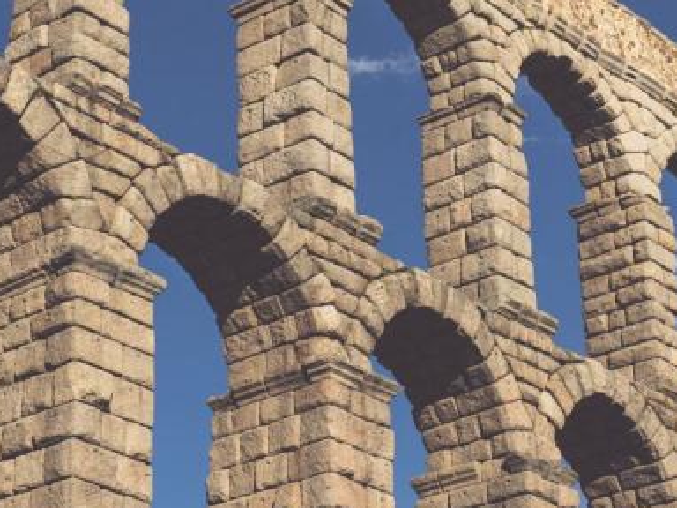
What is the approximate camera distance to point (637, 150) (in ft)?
81.7

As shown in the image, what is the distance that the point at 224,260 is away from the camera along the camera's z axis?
18.4m

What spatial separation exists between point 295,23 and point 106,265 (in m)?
5.01

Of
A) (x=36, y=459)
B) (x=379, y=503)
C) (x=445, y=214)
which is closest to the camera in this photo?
(x=36, y=459)

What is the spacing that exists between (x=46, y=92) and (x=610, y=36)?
36.5 feet

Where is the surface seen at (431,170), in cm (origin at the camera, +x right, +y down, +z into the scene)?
(105, -96, 2219)

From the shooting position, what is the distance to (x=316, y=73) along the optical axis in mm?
19645

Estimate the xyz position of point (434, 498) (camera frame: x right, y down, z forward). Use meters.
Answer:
(1.00, 2.57, 20.36)

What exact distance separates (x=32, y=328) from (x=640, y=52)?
504 inches

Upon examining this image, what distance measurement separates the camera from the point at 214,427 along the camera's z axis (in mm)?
18414

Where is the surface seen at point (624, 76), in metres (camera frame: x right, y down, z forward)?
(3.73, -2.31, 25.41)

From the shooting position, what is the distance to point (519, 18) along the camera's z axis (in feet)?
77.7

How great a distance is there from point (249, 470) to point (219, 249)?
6.91ft

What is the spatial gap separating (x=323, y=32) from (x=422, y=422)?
13.9ft

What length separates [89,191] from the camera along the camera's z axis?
639 inches

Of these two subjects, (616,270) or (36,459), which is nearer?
(36,459)

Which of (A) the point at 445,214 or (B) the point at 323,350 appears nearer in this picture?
(B) the point at 323,350

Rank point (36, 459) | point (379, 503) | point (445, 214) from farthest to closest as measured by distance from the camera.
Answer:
1. point (445, 214)
2. point (379, 503)
3. point (36, 459)

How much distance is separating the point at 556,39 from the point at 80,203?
9.83 meters

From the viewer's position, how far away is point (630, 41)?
25972 mm

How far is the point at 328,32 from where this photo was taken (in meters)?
20.2

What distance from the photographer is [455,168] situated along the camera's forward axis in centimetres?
2193
